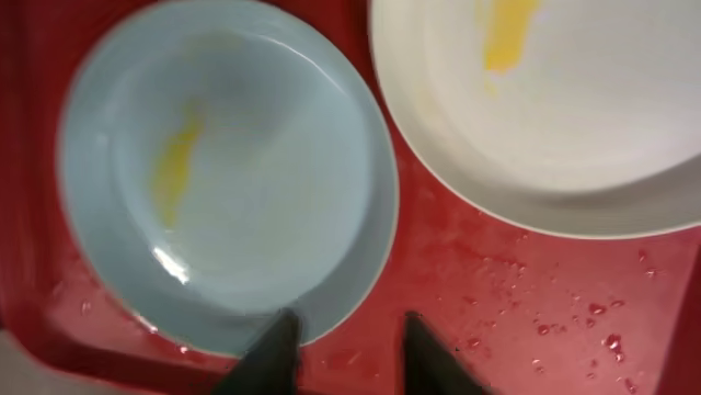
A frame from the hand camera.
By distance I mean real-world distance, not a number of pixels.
Prompt: How far apart, point to point, are pixel (x=412, y=351) and pixel (x=599, y=354)?
Response: 6.4 inches

Prompt: please estimate depth for pixel (x=78, y=157)
Response: 8.2 inches

Prompt: How far back from the lens is pixel (x=439, y=328)?
Response: 7.8 inches

Prompt: How much distance separates the camera from pixel (x=599, y=354)?
Response: 7.2 inches

Prompt: Distance of pixel (x=508, y=193) from camera < 13 inches? True or false?
Response: True

Prompt: From the viewpoint of this shot, is pixel (x=441, y=267) under 3 inches away? True or false?
Response: False

